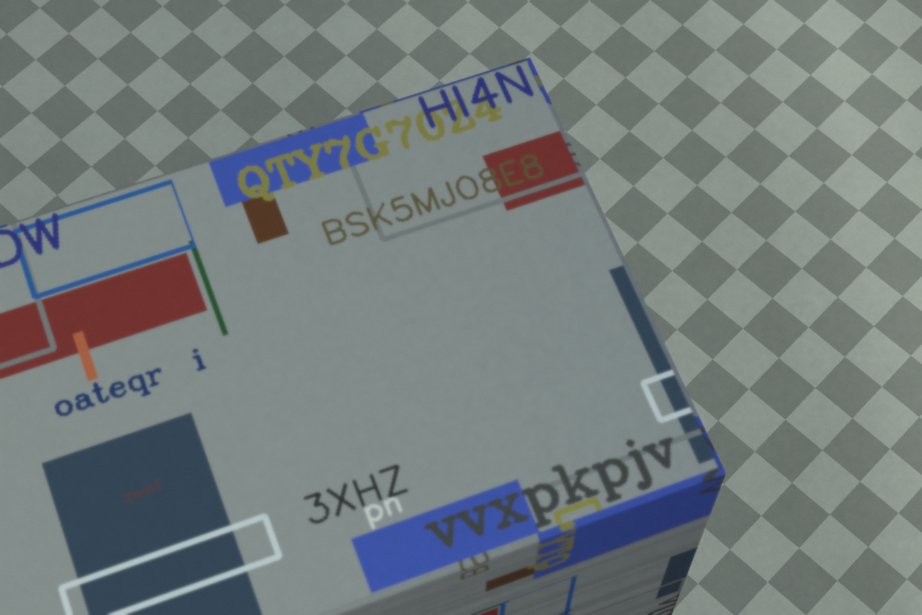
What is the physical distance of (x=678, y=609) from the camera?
400 millimetres

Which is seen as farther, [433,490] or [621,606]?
[621,606]

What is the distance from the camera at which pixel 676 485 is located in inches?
9.26

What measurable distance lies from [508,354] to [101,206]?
55 mm

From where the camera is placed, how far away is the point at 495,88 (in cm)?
25.9

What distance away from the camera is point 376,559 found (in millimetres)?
230

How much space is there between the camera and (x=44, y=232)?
24.8 centimetres

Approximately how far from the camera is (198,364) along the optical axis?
241 millimetres

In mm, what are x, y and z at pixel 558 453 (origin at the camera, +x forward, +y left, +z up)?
(236, -12, -18)

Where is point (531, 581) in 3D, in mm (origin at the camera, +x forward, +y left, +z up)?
(246, -9, -34)

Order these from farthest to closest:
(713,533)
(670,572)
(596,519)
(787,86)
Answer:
(787,86) → (713,533) → (670,572) → (596,519)

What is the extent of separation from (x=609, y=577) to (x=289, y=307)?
0.056m

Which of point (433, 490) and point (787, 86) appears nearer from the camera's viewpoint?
point (433, 490)

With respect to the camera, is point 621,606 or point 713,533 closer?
point 621,606

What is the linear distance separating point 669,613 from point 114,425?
94mm

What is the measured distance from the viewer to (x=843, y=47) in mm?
459

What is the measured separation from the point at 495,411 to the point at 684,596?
0.174 metres

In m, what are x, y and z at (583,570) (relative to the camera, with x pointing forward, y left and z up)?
(0.250, -0.016, -0.034)

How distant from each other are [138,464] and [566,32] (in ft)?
0.814

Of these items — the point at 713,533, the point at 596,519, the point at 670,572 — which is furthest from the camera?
the point at 713,533

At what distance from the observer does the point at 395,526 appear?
9.13 inches

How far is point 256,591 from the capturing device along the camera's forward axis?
22.8 cm
